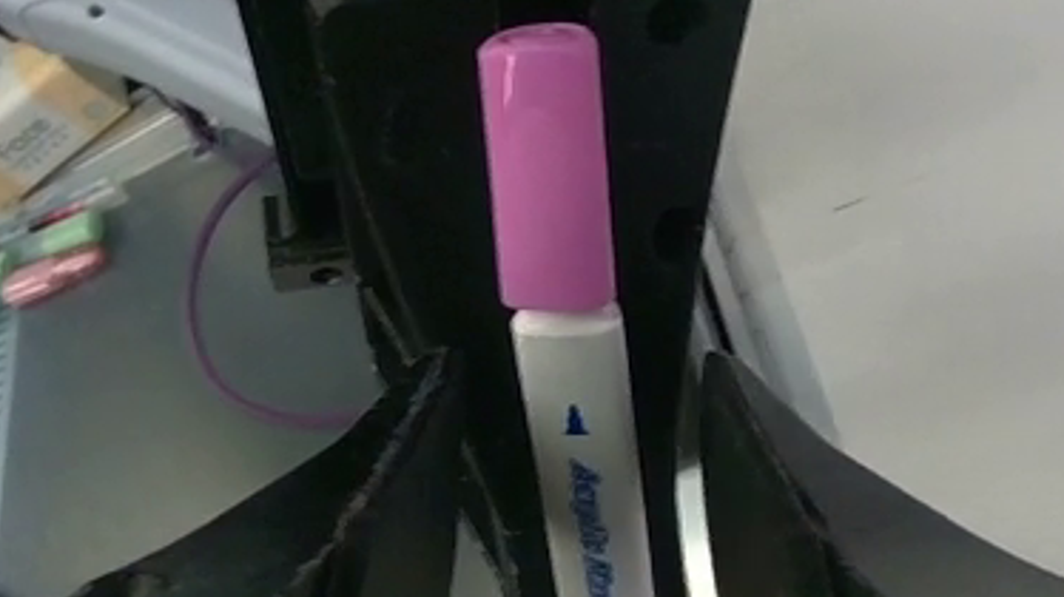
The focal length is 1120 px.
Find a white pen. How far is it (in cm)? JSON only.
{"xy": [541, 69], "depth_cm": 11.7}
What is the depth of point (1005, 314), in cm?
48.2
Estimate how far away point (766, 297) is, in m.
0.536
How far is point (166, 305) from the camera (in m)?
0.716
